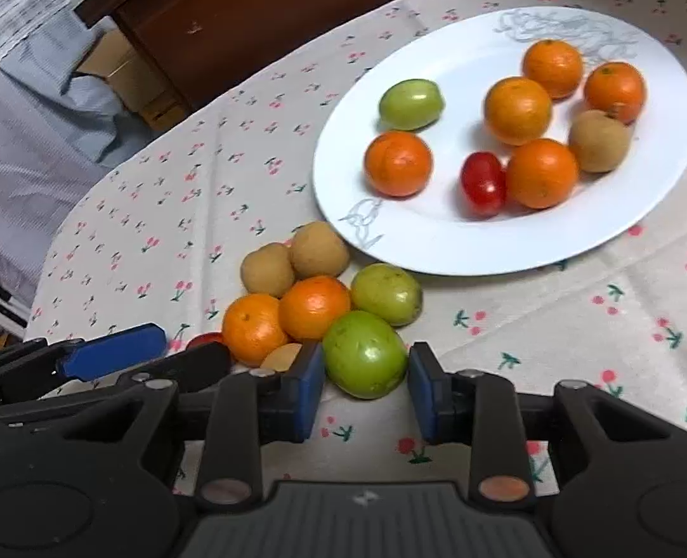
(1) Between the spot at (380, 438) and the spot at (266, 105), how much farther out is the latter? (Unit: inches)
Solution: The spot at (266, 105) sits 7.5 inches further back.
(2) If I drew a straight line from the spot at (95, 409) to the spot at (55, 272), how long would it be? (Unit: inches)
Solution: approx 15.0 inches
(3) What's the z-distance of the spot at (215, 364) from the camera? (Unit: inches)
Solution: Around 7.7 inches.
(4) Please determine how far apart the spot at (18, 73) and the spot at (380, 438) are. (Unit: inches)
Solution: Just about 25.8 inches.
